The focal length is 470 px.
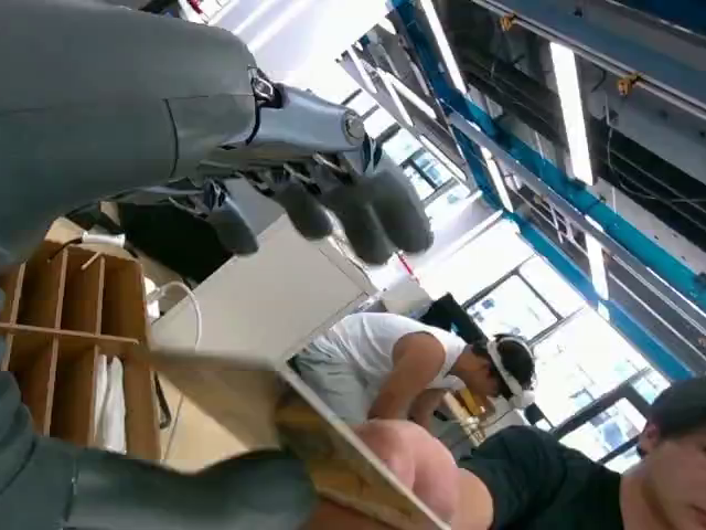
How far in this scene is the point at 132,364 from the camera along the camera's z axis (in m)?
0.299

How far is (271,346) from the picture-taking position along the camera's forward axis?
0.597m

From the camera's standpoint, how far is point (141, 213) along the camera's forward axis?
2.001 feet

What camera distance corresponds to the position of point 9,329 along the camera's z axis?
10.03 inches
